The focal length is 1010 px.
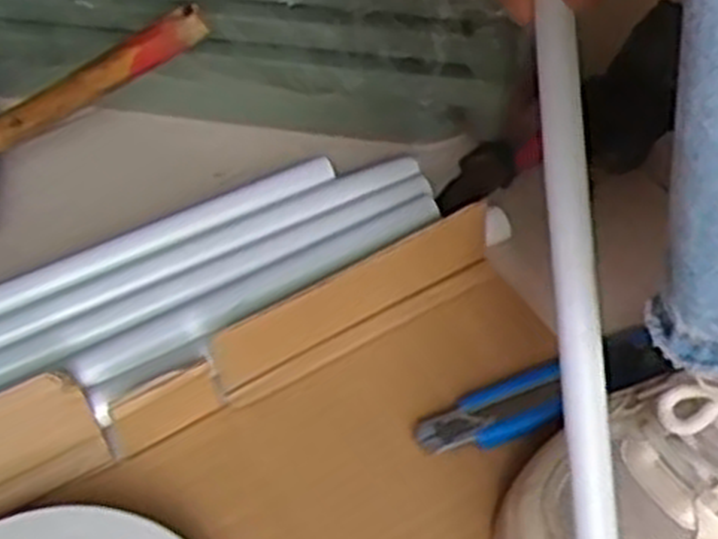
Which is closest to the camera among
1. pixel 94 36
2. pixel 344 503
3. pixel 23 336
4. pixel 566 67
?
pixel 566 67

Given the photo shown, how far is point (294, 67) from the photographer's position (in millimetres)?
614

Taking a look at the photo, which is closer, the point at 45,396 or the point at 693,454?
the point at 693,454

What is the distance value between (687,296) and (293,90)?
1.243 ft

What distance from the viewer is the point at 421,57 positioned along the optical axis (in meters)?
0.583

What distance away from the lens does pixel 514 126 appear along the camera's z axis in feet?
2.095

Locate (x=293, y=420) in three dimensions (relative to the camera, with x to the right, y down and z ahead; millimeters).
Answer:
(-35, 81, 540)

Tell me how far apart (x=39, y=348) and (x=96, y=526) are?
130 mm

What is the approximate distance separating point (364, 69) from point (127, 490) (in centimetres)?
27.5

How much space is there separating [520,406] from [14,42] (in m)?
0.402

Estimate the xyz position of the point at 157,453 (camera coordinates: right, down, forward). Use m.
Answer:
(-0.106, 0.096, 0.524)

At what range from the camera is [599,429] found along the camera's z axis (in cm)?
39.3

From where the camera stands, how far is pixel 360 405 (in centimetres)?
54.4

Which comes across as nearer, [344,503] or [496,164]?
[344,503]

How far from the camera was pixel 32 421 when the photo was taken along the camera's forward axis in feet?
1.654

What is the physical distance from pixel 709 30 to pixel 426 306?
343 millimetres

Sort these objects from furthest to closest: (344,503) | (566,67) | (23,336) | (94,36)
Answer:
(94,36)
(23,336)
(344,503)
(566,67)

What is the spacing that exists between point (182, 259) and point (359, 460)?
0.541 feet

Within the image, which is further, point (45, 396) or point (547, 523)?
point (45, 396)

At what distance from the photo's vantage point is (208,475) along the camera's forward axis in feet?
1.695

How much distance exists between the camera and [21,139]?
2.018ft

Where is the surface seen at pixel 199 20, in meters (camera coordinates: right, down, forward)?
(-0.092, -0.143, 0.575)

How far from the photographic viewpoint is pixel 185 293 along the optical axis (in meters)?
0.575
